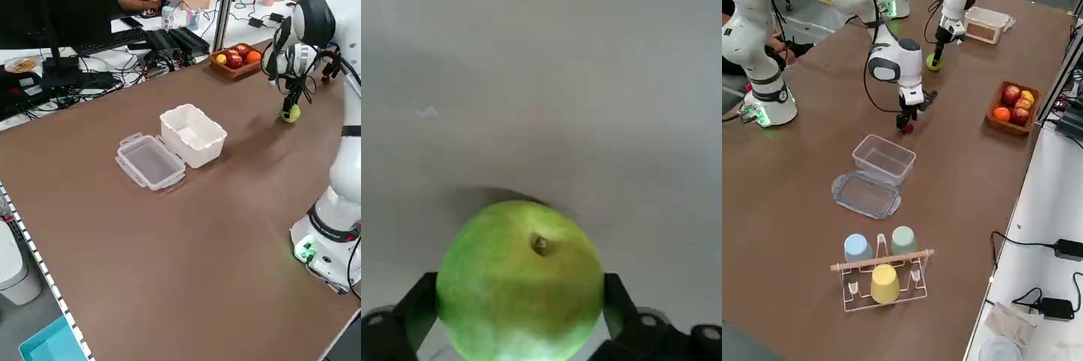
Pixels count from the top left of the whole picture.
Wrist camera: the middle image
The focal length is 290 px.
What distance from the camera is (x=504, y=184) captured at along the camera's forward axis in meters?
0.17

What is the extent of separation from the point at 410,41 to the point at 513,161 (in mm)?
78

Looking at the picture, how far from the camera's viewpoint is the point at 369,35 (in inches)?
5.44

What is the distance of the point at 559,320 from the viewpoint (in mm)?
115

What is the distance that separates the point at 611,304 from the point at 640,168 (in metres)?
0.08

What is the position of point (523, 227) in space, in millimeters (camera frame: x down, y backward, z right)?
(21, -132, -8)

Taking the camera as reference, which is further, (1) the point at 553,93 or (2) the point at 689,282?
(2) the point at 689,282

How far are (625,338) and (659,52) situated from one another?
0.436 feet

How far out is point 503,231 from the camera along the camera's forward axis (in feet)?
0.42

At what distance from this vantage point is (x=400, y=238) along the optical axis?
175mm

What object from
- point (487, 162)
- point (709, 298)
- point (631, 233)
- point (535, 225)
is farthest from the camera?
point (709, 298)

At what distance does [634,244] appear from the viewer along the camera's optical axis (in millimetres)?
186

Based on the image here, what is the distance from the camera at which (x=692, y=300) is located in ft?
0.67

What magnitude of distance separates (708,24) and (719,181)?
0.09 m

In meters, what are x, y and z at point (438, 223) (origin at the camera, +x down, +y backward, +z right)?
(0.026, -0.173, -0.061)

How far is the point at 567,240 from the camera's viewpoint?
0.442ft

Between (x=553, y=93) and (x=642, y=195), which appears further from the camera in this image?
(x=642, y=195)

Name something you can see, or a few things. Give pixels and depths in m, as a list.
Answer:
- green apple (520, 275): 0.116 m
